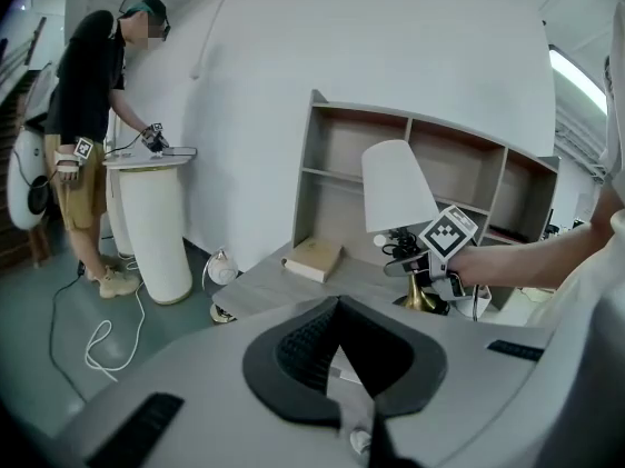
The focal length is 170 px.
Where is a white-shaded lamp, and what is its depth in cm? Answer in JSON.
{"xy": [399, 199], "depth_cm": 30.4}
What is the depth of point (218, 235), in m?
0.981
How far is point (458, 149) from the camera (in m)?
0.498
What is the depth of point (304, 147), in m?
0.531
